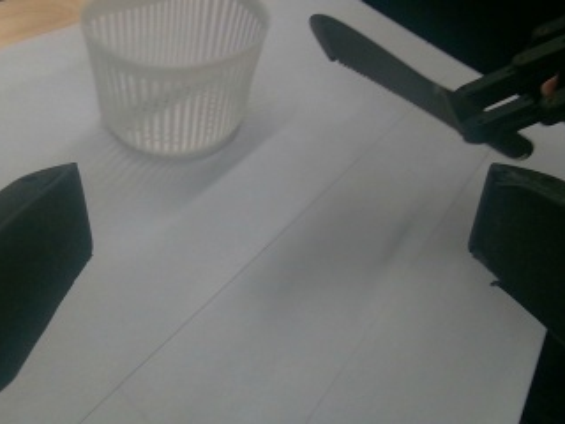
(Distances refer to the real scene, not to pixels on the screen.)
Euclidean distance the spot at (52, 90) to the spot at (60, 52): 0.056 m.
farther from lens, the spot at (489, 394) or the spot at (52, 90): The spot at (52, 90).
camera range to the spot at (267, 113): 0.369 m.
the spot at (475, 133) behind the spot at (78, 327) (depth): 0.034 m.
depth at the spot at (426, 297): 0.299 m.
